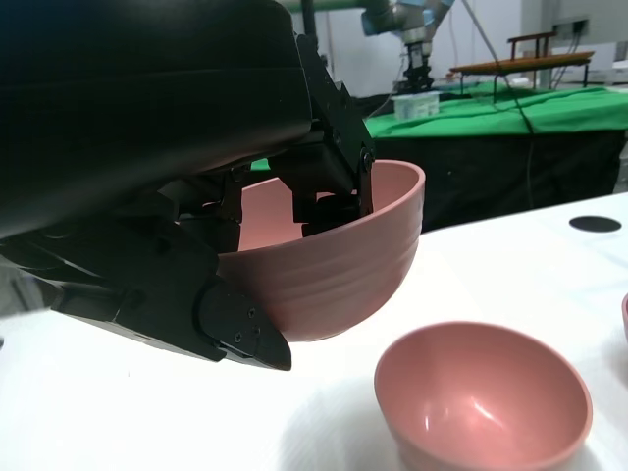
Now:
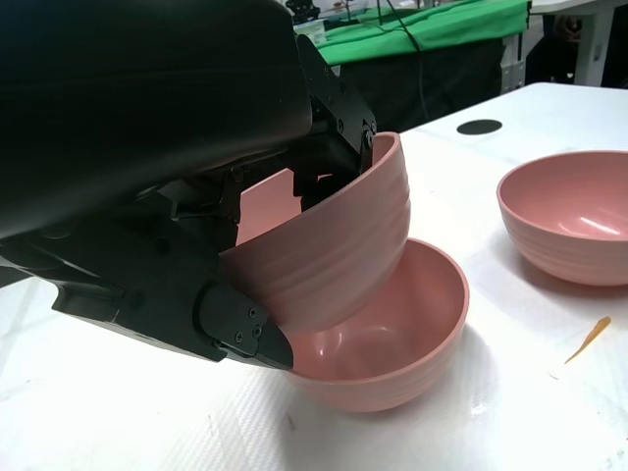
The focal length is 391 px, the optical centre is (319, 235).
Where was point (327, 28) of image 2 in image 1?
[440, 100]
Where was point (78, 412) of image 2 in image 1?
[193, 425]
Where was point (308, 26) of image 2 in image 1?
[424, 97]
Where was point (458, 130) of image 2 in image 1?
[570, 222]
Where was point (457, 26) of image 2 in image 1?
[576, 115]
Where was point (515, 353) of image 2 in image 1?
out of view
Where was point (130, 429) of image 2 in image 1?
[238, 454]
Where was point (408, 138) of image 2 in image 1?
[515, 222]
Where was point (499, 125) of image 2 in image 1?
[619, 225]
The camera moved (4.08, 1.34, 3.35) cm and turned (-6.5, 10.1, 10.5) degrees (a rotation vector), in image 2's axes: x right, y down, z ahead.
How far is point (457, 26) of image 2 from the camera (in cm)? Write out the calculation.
Same point in image 1: (576, 115)
Lens distortion: small
Without the rotation = (576, 115) rotated by (6.5, -10.1, -10.5) degrees = (468, 40)
Parallax in y = 40 − 26 = 14 px
Pixels from centre = 40 − 235 = -195 px
Depth = (focal length × move down − pixels from centre × move ahead) / parallax = (391 × 1.34 − (-195) × 3.35) / 14 = (523.94 − (-653.25)) / 14 = 1177.19 / 14 = 84.1 cm
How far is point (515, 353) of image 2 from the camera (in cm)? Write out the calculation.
Same point in image 1: out of view, so can't triangulate
Depth by eye ≈ 23.0 cm
